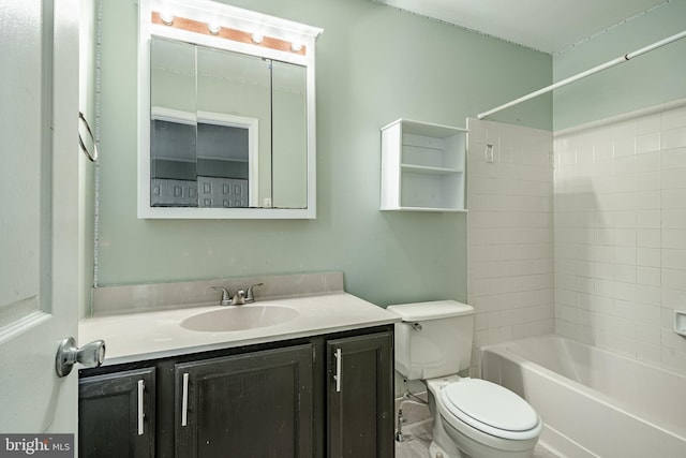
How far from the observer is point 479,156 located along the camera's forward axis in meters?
2.20

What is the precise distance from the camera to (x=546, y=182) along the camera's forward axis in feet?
8.12

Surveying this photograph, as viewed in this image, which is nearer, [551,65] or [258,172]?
[258,172]

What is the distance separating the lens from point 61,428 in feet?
1.97

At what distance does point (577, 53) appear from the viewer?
92.8 inches

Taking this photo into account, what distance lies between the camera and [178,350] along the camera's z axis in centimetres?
101

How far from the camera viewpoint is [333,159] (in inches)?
70.9

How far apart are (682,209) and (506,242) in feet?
3.01

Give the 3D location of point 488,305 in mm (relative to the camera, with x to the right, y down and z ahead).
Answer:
(993, 520, 2215)

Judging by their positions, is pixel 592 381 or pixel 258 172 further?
pixel 592 381

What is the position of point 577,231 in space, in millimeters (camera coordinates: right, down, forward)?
(1702, 16, 2354)

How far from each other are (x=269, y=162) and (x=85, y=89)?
0.76 metres

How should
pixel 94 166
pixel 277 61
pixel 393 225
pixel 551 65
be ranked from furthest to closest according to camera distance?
pixel 551 65
pixel 393 225
pixel 277 61
pixel 94 166

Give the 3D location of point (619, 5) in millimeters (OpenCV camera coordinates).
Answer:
(1661, -1342, 1949)

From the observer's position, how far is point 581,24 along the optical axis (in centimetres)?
212

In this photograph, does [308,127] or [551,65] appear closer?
[308,127]

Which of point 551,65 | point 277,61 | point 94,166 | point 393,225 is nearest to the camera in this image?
point 94,166

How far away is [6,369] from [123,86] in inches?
54.1

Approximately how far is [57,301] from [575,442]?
2262mm

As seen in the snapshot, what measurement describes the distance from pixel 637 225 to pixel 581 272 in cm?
47

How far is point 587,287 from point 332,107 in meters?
2.16

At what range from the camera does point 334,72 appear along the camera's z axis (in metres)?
1.80

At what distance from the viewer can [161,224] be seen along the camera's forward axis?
1.47 metres
